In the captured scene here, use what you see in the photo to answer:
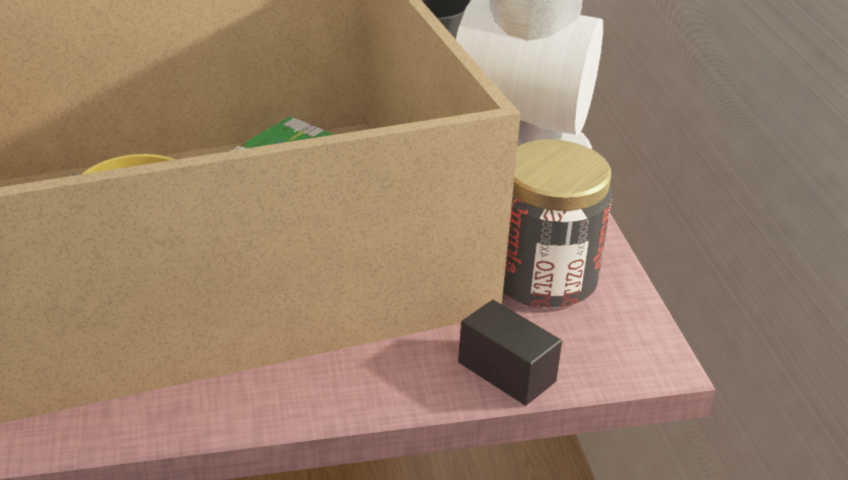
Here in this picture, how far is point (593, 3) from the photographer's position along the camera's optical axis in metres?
1.725

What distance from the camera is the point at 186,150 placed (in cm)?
97.7

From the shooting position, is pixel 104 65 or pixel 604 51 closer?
pixel 104 65

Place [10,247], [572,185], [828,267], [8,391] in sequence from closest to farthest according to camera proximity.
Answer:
1. [10,247]
2. [8,391]
3. [572,185]
4. [828,267]

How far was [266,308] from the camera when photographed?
2.404 feet

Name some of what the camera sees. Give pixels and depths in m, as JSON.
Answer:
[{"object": "box", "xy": [509, 351], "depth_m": 0.725}]

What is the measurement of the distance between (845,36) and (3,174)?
2.579 feet

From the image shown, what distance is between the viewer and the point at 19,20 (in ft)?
2.819

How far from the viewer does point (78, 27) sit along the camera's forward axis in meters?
0.879

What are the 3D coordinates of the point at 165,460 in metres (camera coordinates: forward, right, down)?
(0.693, -0.163, 0.139)

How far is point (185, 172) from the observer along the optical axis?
2.138 feet

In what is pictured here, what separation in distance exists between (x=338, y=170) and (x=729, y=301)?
2.633 ft

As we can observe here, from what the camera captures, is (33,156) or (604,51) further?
(604,51)

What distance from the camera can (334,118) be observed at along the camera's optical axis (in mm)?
1013

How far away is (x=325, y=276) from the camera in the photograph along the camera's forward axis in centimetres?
73.5

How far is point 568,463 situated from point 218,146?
116.9 centimetres

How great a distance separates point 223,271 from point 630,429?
45.76 inches

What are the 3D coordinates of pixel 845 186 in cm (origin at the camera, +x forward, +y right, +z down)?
(108.6, 41.6, -5.3)
